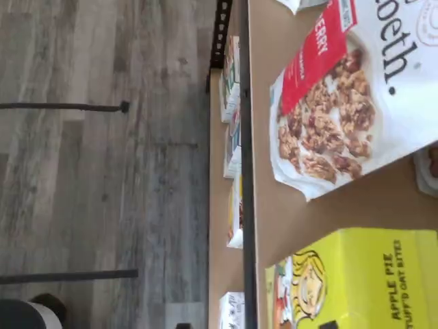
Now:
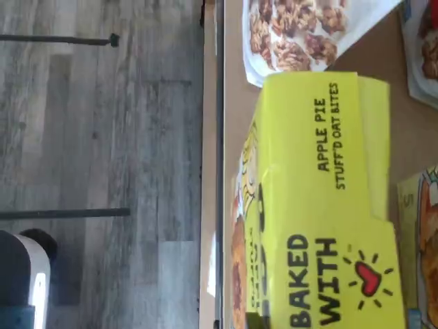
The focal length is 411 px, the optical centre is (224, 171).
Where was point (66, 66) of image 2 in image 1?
[78, 131]
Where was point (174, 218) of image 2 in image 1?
[182, 280]
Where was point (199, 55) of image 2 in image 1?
[204, 120]
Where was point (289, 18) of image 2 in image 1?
[318, 140]
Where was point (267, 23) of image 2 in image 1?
[297, 138]
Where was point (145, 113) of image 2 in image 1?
[153, 175]
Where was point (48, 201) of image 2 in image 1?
[58, 264]
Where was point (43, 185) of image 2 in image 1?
[53, 247]
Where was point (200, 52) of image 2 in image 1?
[206, 117]
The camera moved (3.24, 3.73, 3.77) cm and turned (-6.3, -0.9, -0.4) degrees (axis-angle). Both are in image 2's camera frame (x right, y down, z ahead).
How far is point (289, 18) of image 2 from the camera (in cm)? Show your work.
Same point in image 1: (318, 140)
Lens distortion: small
Corrected for the turn = (318, 140) rotated by (6.3, 0.9, 0.4) degrees = (327, 94)
Disparity in y = 94 − 18 = 76 px
Pixels from centre = 94 − 171 = -77 px
Depth = (focal length × move down − pixels from centre × move ahead) / disparity = (411 × 3.73 − (-77) × 3.77) / 76 = (1533.03 − (-290.29)) / 76 = 1823.32 / 76 = 24.0 cm
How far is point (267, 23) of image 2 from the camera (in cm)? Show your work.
Same point in image 1: (297, 138)
Lens distortion: small
Corrected for the turn = (297, 138) rotated by (6.3, 0.9, 0.4) degrees = (305, 92)
Disparity in y = 92 − 23 = 69 px
Pixels from centre = 92 − 171 = -79 px
Depth = (focal length × move down − pixels from centre × move ahead) / disparity = (411 × 3.73 − (-79) × 3.77) / 69 = (1533.03 − (-297.83)) / 69 = 1830.86 / 69 = 26.5 cm
